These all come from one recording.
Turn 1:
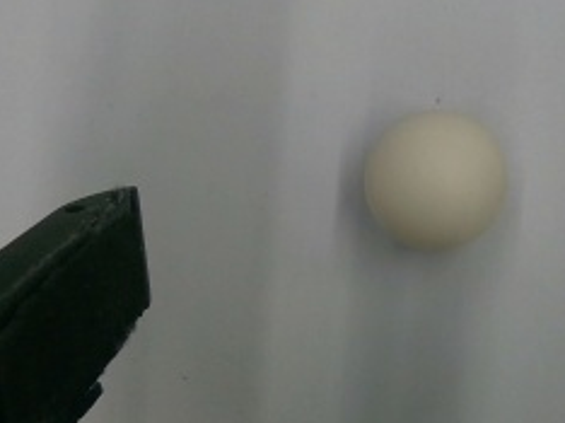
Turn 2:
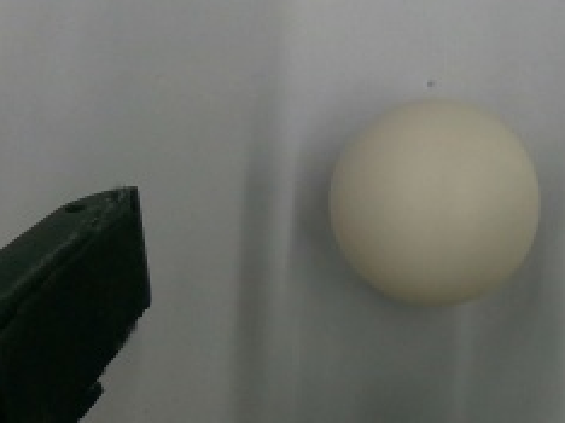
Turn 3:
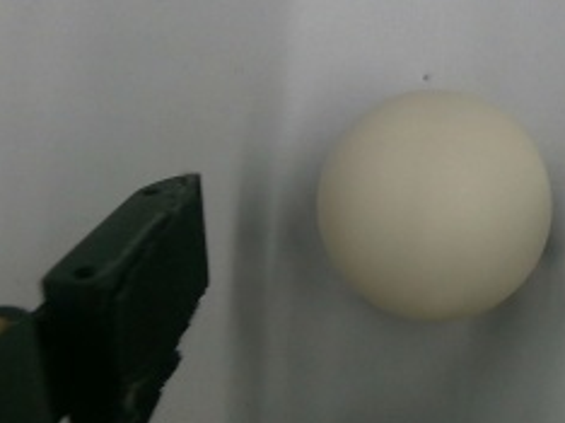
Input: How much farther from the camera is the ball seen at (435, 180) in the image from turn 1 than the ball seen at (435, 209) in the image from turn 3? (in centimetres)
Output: 5.9 cm
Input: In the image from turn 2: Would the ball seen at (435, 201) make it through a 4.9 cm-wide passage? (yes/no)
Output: yes
